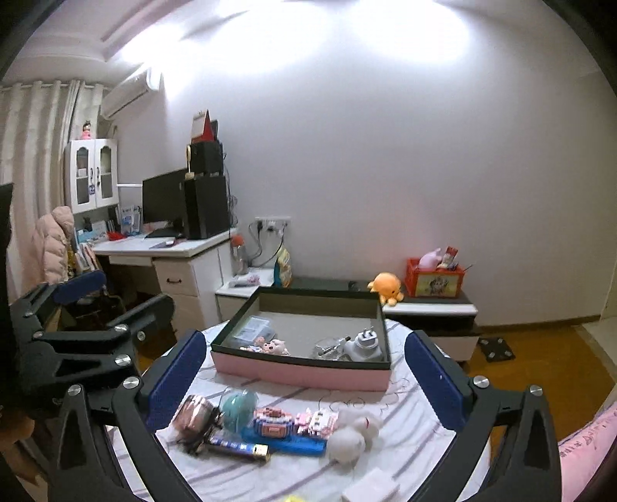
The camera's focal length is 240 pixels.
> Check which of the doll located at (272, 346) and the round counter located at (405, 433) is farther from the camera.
The doll.
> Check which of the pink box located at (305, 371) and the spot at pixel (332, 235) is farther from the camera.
The spot at pixel (332, 235).
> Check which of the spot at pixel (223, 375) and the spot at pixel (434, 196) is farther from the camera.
The spot at pixel (434, 196).
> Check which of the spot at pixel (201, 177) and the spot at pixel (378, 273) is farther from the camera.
The spot at pixel (378, 273).
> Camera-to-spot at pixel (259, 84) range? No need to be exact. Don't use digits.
One hundred twenty centimetres.
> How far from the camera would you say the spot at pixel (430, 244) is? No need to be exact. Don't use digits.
One hundred twenty-nine centimetres.
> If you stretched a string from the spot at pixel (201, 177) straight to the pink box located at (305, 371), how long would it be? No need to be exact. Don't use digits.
One hundred twenty-one centimetres.
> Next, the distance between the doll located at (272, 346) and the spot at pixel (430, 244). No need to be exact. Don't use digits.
One hundred twenty-six centimetres.
